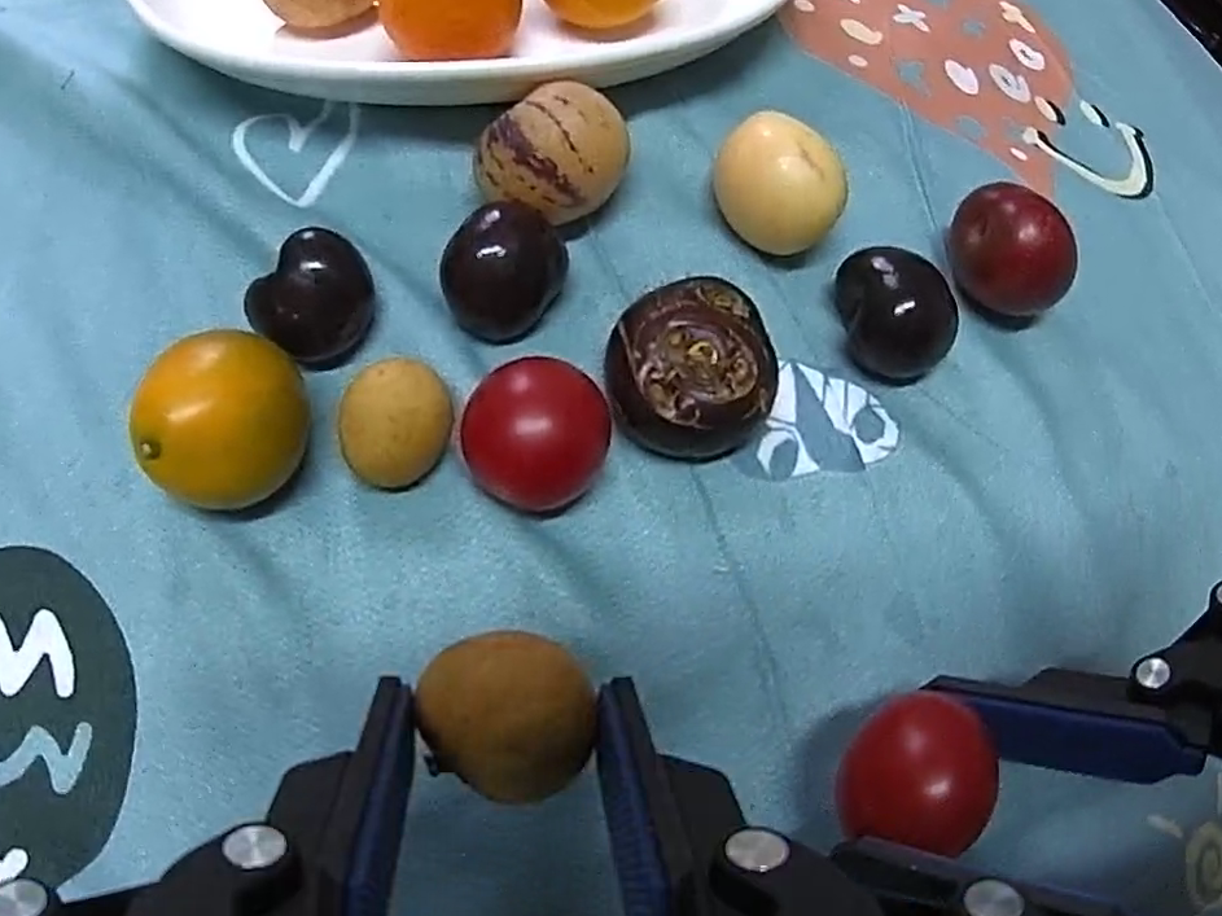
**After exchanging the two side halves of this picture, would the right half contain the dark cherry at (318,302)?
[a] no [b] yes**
b

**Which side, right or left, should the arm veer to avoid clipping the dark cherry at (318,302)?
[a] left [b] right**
b

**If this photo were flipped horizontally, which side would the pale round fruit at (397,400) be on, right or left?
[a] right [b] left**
a

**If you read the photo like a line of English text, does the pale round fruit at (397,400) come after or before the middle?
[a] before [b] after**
a

